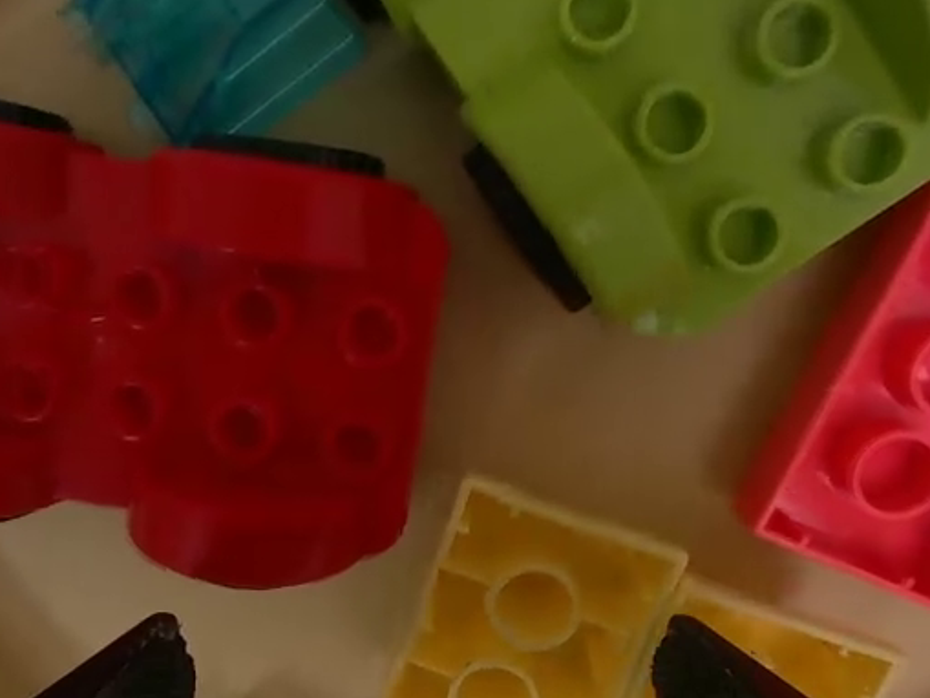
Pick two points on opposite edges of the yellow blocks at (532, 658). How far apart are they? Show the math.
Actual size: about 3.2 cm
Edge pixels: (421, 616), (624, 693)
Size in pixels = sqrt((624 - 421)^2 + (693 - 616)^2) = 217 px
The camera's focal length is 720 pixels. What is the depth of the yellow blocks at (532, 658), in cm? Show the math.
Distance = focal length * actual size / size in pixels = 720 * 3.2 / 217 = 10.6 cm
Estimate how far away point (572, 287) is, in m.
0.094
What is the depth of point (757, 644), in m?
0.109
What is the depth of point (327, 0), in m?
0.087
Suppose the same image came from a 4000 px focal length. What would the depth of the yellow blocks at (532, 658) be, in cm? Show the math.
Distance = focal length * actual size / size in pixels = 4000 * 3.2 / 217 = 59.0 cm
